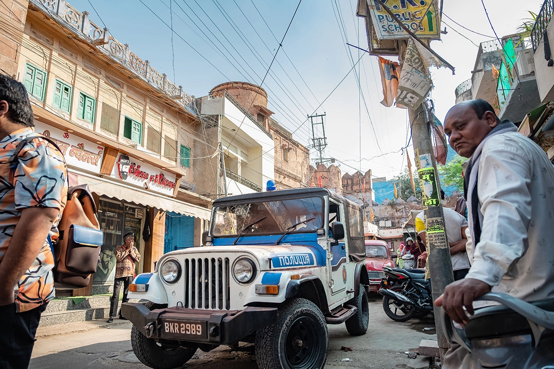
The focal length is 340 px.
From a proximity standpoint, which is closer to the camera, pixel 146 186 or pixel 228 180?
pixel 146 186

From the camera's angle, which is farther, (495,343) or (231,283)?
(231,283)

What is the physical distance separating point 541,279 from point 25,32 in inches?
409

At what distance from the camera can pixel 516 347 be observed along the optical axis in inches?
46.9

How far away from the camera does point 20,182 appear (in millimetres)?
1509

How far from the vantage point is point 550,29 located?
7.17 m

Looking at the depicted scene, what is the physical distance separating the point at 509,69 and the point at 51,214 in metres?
12.0

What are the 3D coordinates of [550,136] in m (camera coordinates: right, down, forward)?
(5.49, -0.97, 6.89)

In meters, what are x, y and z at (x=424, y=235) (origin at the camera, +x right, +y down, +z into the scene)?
(2.03, 0.70, 4.73)

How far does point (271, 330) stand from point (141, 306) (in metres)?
1.32

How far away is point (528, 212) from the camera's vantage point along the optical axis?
49.6 inches

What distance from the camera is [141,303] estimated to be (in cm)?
357

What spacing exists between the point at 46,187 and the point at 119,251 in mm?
6907

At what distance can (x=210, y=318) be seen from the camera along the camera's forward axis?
2953mm

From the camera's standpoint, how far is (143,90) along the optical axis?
11789 mm

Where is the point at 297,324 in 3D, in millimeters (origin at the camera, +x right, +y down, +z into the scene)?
(206, 1404, 3447)

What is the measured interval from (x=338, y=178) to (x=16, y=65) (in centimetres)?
3052

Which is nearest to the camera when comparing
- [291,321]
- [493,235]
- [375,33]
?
[493,235]

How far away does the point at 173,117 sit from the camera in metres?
13.4

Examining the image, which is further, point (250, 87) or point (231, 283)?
point (250, 87)

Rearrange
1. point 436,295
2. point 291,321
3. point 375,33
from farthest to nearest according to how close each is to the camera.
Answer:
1. point 375,33
2. point 436,295
3. point 291,321

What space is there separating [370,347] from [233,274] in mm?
2682

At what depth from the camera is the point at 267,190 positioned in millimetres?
5234
